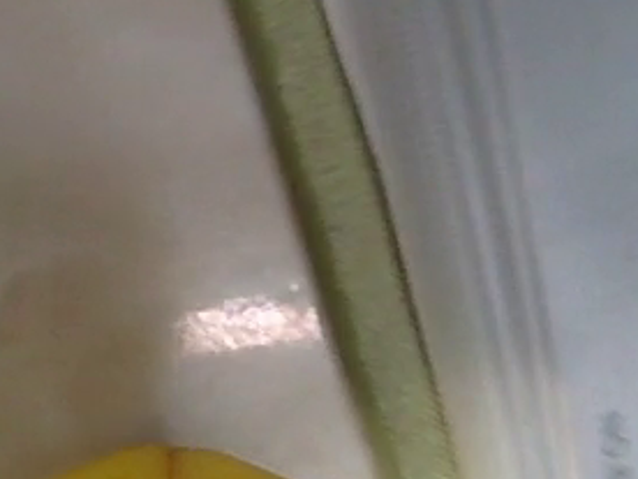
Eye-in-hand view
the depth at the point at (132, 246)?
Approx. 0.09 metres.
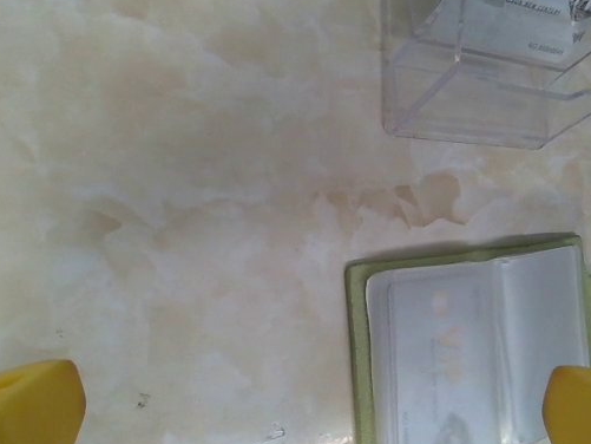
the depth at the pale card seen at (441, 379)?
Approx. 0.21 metres.
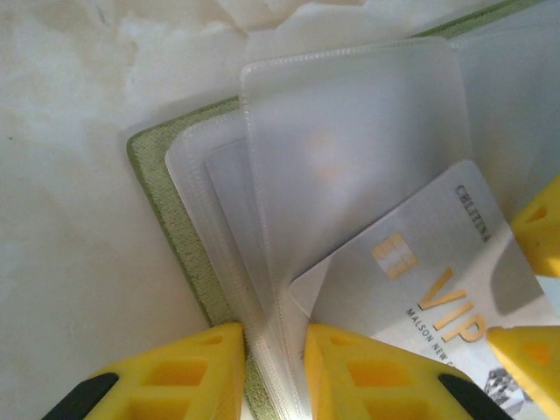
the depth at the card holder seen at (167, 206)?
Approx. 0.09 metres.
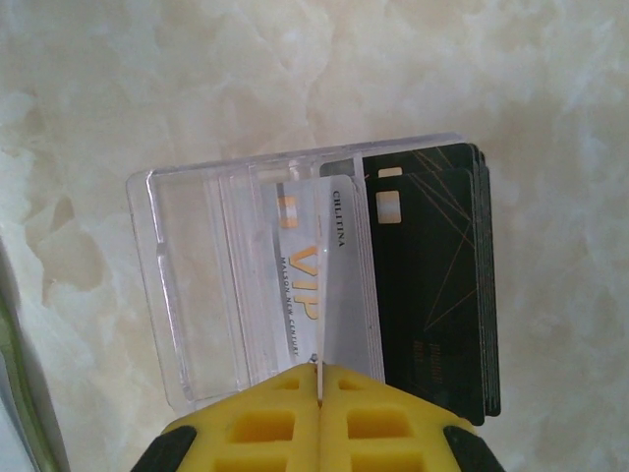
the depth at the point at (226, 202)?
Approx. 0.17 metres.
